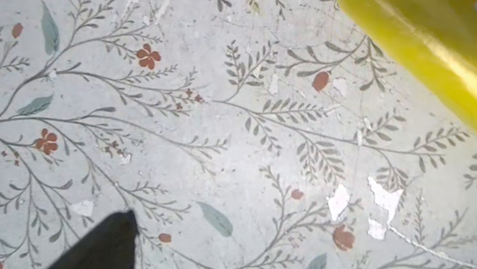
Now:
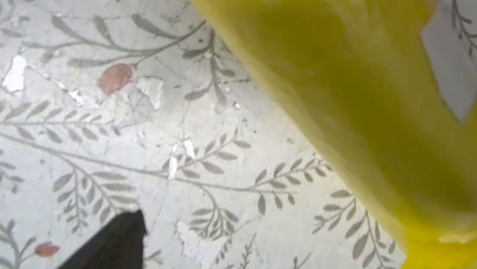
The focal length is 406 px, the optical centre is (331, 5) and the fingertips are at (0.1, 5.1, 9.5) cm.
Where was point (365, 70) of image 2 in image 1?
[444, 33]
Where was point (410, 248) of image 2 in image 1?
out of view
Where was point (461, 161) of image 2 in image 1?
out of view
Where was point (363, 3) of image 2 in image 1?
out of view
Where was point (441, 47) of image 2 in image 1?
out of view
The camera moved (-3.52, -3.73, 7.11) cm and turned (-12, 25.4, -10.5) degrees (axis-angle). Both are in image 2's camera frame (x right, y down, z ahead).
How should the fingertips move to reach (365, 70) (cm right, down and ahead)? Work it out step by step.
In image 1: (444, 33)
Lens distortion: small
Without the rotation = (444, 33) rotated by (12, -25.4, 10.5) degrees = (262, -50)
Parallax in y = -50 − 70 = -120 px
Pixels from centre = -50 − 5 = -55 px
Depth = (focal length × move down − pixels from centre × move ahead) ÷ parallax = (406 × (-3.73) − (-55) × 7.11) ÷ (-120) = (-1514.38 − (-391.05)) ÷ (-120) = -1123.33 ÷ (-120) = 9.4 cm
Right of the camera = (x − centre x) × depth ÷ focal length = (365 − 331) × 9.4 ÷ 406 = 0.8 cm
Down from the camera = (y − centre y) × depth ÷ focal length = (70 − 5) × 9.4 ÷ 406 = 1.5 cm
Offset = (right, down, depth) − fingertips = (0.8, 1.5, 9.4) − (0.1, 5.1, 9.5) = (0.7, -3.6, -0.1) cm
Between the fingers? no
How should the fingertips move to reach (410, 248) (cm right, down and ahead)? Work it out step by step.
In image 1: out of view, so can't triangulate
Estimated depth ≈ 10.4 cm
Right of the camera ≈ 2.0 cm
Down from the camera ≈ 5.8 cm
Offset = (right, down, depth) − fingertips = (2.0, 5.8, 10.4) − (0.1, 5.1, 9.5) = (1.9, 0.7, 0.9) cm
Between the fingers? maybe
